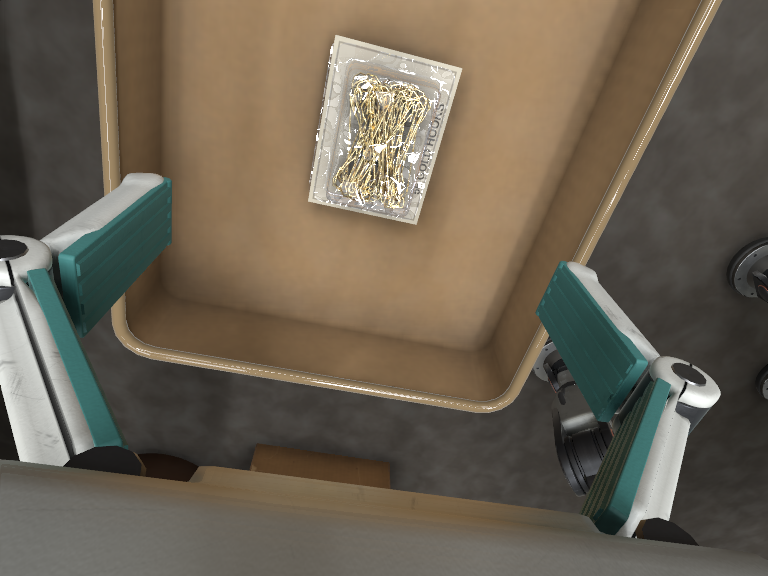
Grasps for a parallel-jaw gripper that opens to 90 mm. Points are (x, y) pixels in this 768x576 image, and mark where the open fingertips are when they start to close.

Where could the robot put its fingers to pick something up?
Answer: [[305, 117], [451, 152]]

